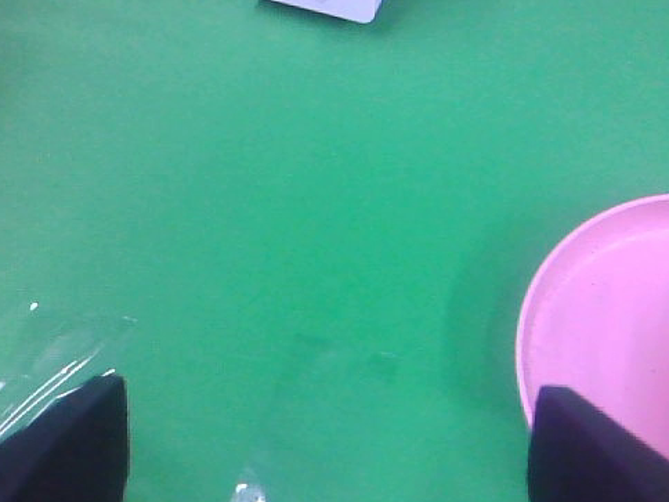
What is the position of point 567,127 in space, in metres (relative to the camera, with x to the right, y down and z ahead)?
(0.144, -0.076, 0.428)

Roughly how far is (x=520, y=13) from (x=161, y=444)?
35.1 centimetres

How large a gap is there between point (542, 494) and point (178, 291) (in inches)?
11.46

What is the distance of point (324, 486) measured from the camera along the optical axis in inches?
13.44

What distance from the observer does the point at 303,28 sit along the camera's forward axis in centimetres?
45.8

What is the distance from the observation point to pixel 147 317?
377mm

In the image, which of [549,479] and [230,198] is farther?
[230,198]

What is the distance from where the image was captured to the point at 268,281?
1.265ft

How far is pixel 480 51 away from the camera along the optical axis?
0.451 metres

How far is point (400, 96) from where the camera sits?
0.436 meters

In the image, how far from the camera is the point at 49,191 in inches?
16.06

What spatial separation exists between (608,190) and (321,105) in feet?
0.593

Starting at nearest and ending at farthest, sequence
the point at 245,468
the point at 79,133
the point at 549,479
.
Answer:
the point at 549,479 < the point at 245,468 < the point at 79,133

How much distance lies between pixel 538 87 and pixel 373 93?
105 mm

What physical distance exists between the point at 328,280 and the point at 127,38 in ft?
0.702

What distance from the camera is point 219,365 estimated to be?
36.6 centimetres

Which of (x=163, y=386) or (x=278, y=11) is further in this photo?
(x=278, y=11)

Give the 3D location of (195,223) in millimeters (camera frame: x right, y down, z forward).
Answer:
(-80, -16, 400)

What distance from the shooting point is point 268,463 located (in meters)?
0.346

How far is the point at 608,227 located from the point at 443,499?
16.9cm

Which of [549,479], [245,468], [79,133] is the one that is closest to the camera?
[549,479]

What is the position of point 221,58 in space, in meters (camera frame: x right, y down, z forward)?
(-0.073, -0.124, 0.448)

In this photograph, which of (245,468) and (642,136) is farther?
(642,136)
